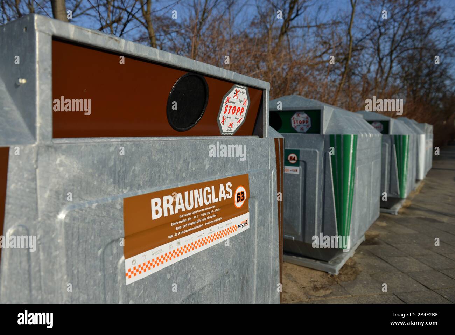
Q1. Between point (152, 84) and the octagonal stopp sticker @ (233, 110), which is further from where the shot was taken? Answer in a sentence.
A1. That would be the octagonal stopp sticker @ (233, 110).

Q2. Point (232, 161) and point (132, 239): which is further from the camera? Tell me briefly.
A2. Probably point (232, 161).

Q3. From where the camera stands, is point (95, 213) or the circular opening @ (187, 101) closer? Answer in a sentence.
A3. Point (95, 213) is the nearer one.

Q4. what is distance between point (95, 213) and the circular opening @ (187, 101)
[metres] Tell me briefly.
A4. Roughly 0.46 metres in a straight line.

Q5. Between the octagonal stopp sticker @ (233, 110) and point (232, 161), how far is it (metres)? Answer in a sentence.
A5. I get 0.19 metres.

